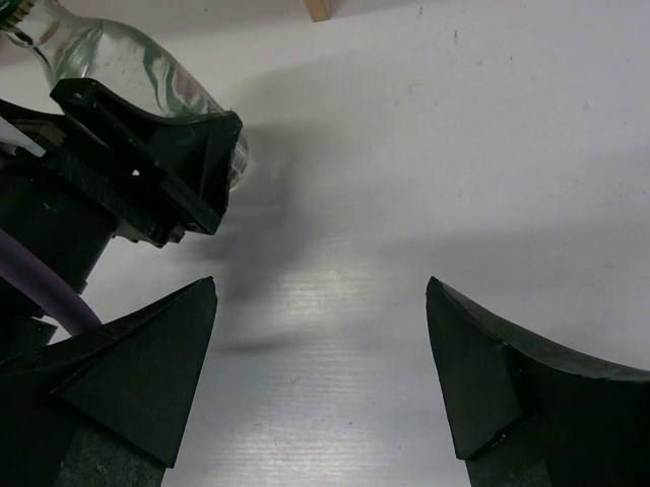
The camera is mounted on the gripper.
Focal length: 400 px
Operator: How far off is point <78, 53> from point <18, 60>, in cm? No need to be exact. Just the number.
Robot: 34
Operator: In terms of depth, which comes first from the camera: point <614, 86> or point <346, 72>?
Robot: point <614, 86>
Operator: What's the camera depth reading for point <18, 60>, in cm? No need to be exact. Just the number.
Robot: 41
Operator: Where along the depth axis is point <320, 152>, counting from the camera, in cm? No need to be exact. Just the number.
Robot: 29
